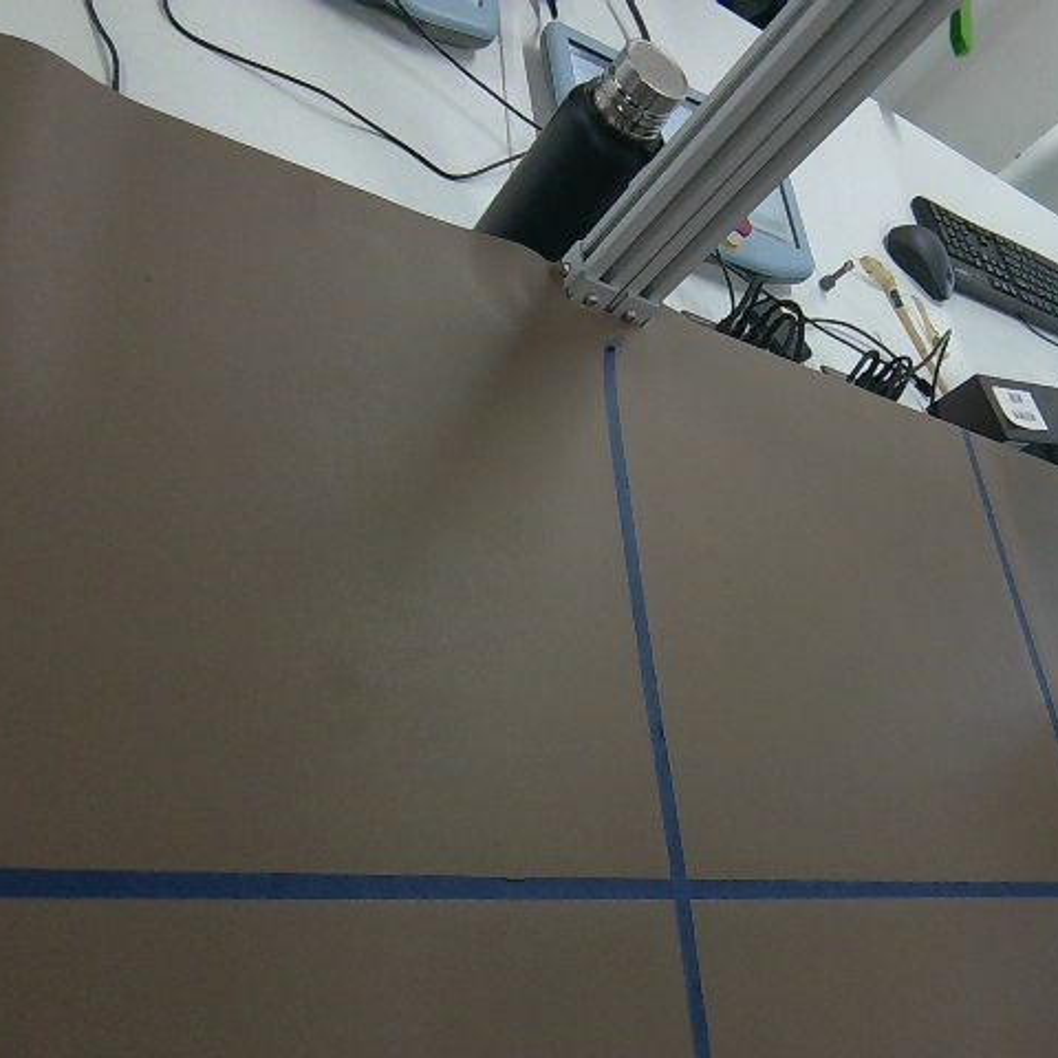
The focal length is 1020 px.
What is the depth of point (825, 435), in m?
0.78
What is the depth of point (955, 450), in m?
0.90
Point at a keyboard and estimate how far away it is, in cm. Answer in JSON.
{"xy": [1001, 274], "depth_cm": 137.3}
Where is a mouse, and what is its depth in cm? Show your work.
Pixel: (913, 243)
Endpoints: (894, 227), (953, 286)
Size in pixels = √((953 - 894)² + (286 - 227)²) = 83 px
Actual size ≈ 10.2 cm
Distance = focal length · actual size / size in pixels = 1020 · 10.2 / 83 = 125.3 cm
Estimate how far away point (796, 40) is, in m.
0.52
